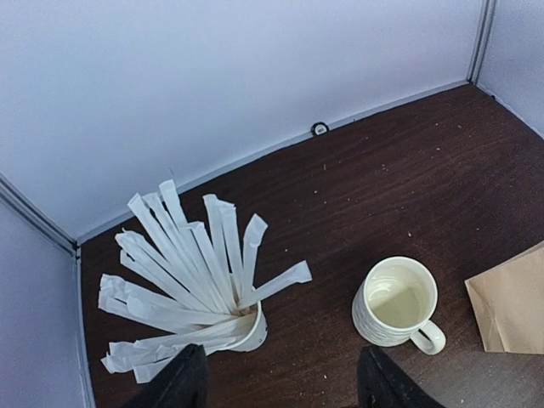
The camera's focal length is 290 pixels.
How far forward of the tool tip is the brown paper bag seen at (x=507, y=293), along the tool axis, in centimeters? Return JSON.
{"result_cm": 13.5}
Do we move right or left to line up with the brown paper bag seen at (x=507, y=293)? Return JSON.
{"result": "right"}
